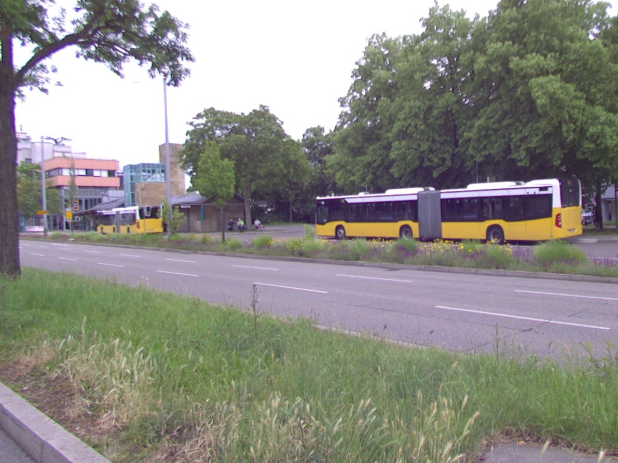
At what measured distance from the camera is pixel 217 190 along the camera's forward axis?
29.1 m

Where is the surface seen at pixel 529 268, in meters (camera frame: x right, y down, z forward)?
(6.32, 1.06, 14.27)

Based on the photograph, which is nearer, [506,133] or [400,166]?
[506,133]

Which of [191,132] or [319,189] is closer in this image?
[191,132]

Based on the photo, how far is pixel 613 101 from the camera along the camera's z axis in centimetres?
2409

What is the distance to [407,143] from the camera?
31486 millimetres

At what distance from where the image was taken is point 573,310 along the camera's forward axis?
27.5 feet

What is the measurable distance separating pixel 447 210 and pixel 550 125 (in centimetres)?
691

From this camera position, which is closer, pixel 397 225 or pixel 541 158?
pixel 541 158

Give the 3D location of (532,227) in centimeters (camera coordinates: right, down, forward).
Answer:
(1046, -16, 2317)

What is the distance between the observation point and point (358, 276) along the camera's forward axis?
15.7 metres

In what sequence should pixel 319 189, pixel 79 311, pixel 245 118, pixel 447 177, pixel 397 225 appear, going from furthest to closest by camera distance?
1. pixel 319 189
2. pixel 245 118
3. pixel 447 177
4. pixel 397 225
5. pixel 79 311

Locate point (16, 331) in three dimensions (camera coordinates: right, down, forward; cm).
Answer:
(-352, 118, 684)

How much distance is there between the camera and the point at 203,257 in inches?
1094

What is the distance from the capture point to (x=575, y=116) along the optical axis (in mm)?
22923

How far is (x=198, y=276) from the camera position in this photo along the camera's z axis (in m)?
16.4

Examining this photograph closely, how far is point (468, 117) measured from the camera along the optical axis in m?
31.6

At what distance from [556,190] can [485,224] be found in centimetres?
406

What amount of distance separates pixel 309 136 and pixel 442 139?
4757cm

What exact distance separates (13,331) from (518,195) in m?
21.7

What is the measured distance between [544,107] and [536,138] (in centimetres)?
239

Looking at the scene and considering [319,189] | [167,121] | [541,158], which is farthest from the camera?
[319,189]

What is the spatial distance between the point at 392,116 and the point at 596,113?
49.3ft
